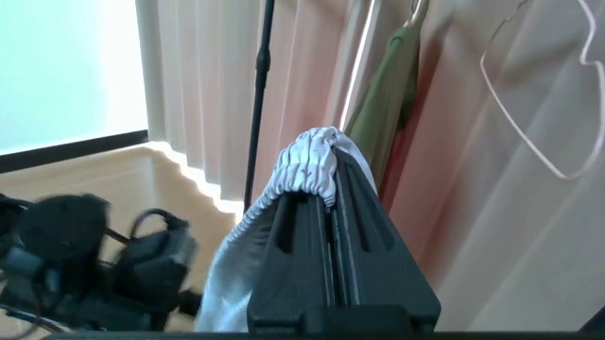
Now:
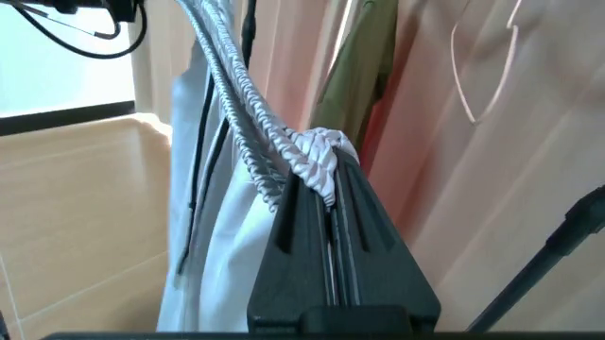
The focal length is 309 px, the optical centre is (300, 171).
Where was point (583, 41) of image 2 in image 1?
out of view
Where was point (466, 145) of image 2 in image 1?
[498, 173]
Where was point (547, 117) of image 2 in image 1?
[590, 143]
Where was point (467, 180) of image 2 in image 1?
[500, 209]
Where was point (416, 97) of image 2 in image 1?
[441, 124]
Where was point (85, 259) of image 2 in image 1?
hidden
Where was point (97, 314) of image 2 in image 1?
out of view
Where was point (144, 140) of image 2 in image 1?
[157, 168]
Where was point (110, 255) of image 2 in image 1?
hidden
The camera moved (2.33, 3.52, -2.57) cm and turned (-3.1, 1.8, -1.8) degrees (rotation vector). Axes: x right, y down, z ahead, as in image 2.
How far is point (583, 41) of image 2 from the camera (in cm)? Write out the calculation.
In image 1: out of view, so can't triangulate
Estimated depth ≈ 45.7 cm
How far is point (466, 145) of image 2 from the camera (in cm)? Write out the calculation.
In image 1: (498, 173)
Lens distortion: small
With the camera's turn undone = (498, 173) rotated by (3.1, -1.8, 1.8) degrees = (485, 162)
Parallax in x = 485 − 466 = 19 px
Pixels from centre = 485 − 300 = 185 px
Depth = (focal length × move right − pixels from centre × move ahead) ÷ parallax = (309 × 2.33 − 185 × (-2.57)) ÷ 19 = (719.97 − (-475.45)) ÷ 19 = 1195.42 ÷ 19 = 62.9 cm
